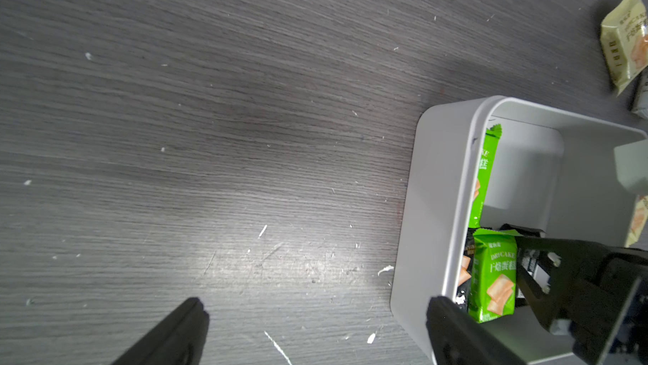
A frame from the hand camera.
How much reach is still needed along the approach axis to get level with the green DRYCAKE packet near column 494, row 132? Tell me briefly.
Estimated 11.4 centimeters.

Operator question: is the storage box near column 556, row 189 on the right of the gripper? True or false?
true

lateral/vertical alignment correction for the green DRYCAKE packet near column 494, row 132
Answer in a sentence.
It needs 14.2 centimeters to the right and 3.5 centimeters up.

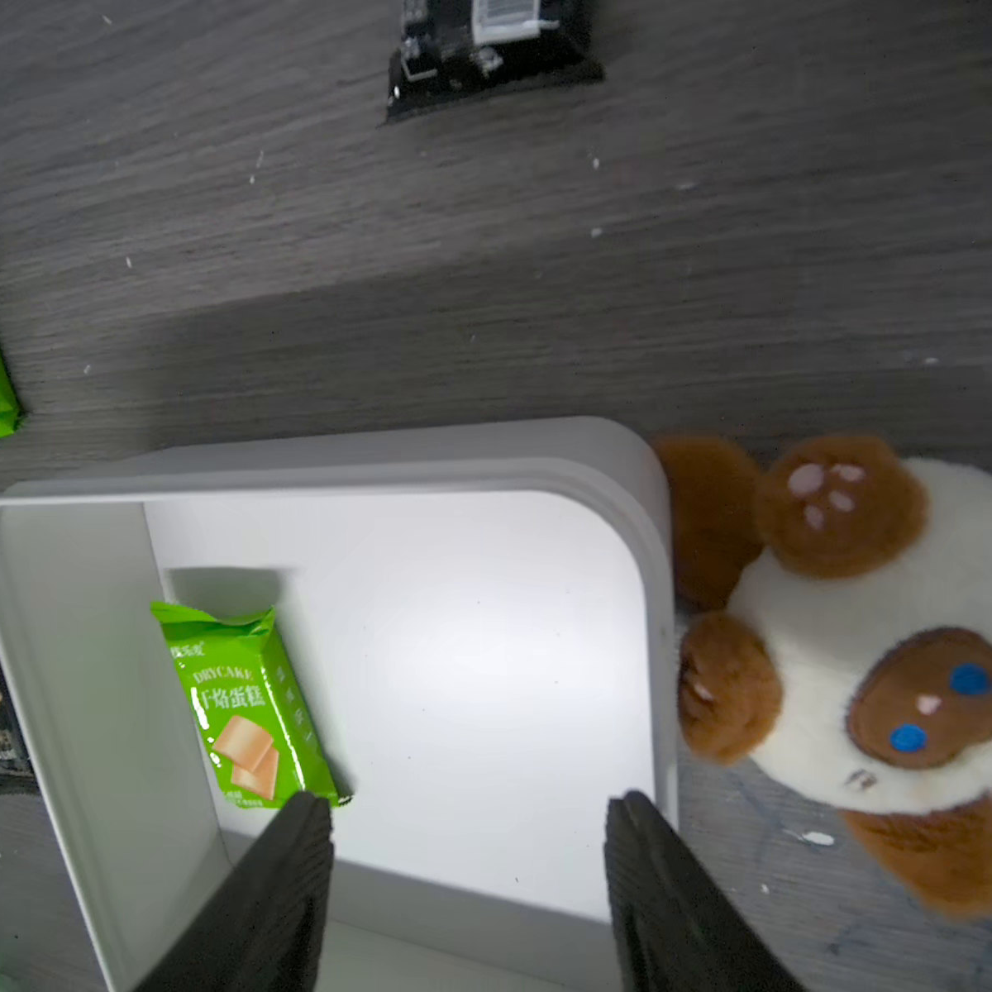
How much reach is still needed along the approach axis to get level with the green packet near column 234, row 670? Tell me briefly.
Estimated 7.9 centimeters.

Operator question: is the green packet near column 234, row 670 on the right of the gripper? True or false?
false

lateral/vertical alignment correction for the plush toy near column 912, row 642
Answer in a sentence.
It needs 7.9 centimeters to the right and 1.9 centimeters up.

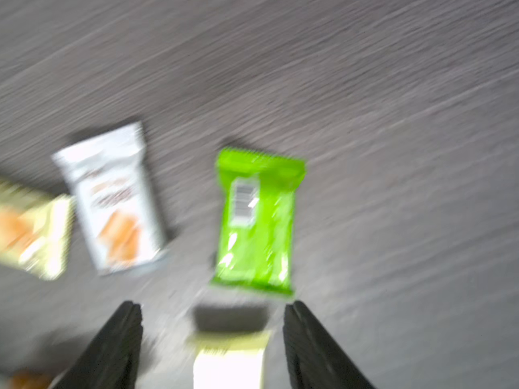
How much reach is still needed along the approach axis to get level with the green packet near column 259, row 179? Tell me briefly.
Estimated 8.1 centimeters.

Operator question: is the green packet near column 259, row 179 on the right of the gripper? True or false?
true

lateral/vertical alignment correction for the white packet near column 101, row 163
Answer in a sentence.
It needs 7.9 centimeters to the left and 0.7 centimeters up.

